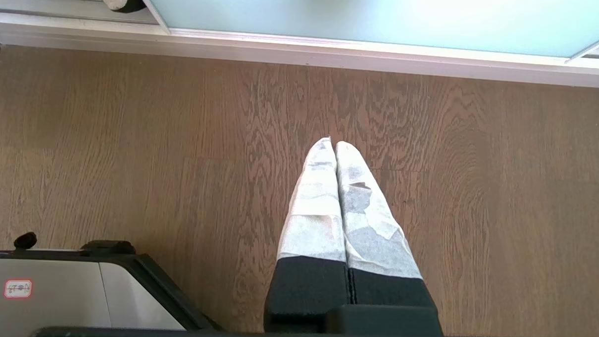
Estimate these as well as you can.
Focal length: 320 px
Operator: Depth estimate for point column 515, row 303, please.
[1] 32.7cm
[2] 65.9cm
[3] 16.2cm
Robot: 2
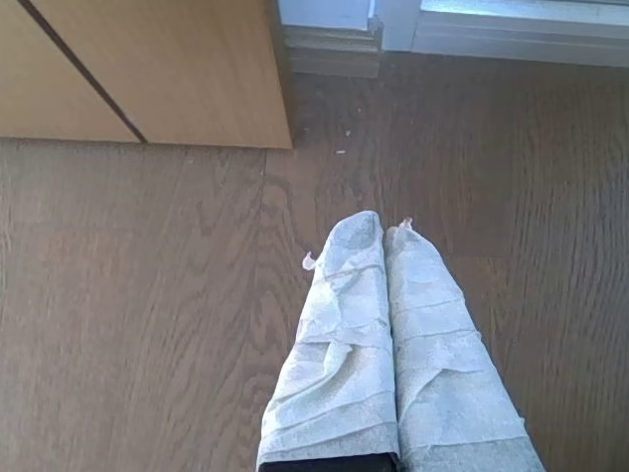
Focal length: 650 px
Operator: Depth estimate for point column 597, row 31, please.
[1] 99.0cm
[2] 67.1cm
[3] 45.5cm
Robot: 2
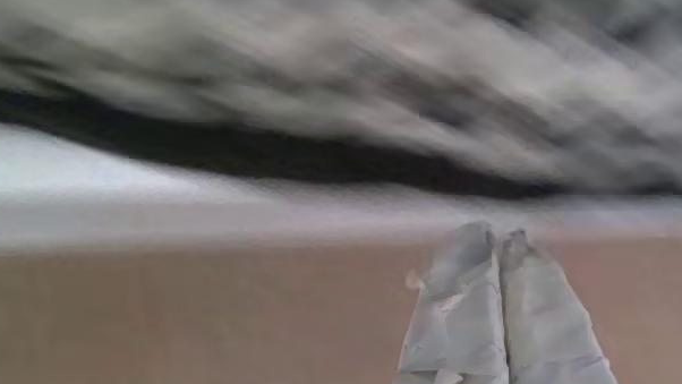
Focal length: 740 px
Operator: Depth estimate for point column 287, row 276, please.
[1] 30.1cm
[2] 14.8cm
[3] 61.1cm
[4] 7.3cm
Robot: 1
